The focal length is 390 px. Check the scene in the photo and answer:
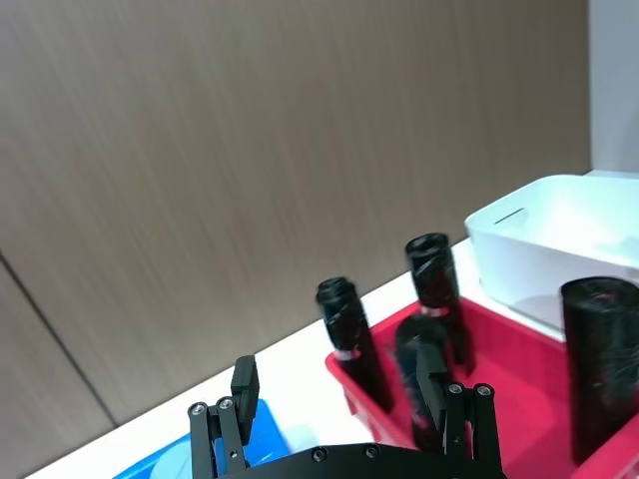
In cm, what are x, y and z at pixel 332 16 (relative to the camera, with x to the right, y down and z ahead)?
(1.6, -29.6, 53.0)

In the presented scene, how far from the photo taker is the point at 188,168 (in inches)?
19.43

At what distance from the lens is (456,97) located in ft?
2.13

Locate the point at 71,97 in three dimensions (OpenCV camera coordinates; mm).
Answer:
(-272, -150, 425)

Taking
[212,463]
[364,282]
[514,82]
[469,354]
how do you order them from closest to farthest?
1. [212,463]
2. [469,354]
3. [364,282]
4. [514,82]

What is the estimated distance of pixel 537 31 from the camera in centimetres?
69.3

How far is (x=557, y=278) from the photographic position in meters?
0.42

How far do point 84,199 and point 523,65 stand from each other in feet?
2.39

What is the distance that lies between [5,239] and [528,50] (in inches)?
32.79

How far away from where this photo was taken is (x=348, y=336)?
37.0cm

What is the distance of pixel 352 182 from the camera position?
60.0 centimetres

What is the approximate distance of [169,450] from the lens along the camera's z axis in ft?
1.13

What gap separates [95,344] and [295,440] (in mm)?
277

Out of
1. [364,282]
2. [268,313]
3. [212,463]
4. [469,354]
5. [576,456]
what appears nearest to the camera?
[212,463]

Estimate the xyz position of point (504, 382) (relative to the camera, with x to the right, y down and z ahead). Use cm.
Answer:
(19.2, 15.5, 40.8)

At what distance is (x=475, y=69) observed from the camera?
2.145ft

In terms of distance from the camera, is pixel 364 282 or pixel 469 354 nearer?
pixel 469 354

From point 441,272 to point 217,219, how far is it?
29.7 cm

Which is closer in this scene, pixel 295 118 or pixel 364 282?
pixel 295 118

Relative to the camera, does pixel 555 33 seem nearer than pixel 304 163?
No

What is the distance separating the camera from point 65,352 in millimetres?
478

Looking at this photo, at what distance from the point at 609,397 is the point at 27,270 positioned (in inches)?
22.08

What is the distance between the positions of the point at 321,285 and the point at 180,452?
7.48 inches
